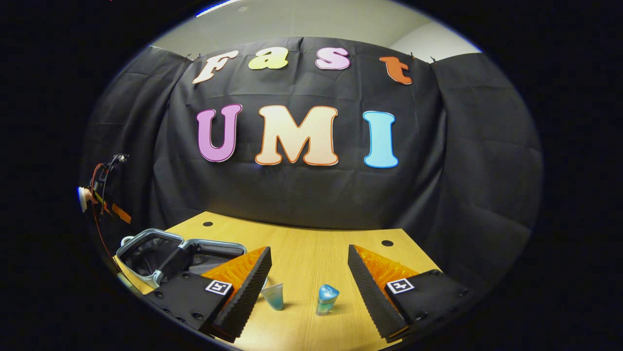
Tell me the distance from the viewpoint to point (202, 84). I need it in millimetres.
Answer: 577
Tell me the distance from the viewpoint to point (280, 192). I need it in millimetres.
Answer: 691
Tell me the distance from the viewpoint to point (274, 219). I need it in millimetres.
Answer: 723
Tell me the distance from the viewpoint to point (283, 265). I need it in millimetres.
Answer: 445
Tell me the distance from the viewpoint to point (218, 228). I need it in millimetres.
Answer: 616
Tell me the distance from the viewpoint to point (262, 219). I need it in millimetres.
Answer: 728
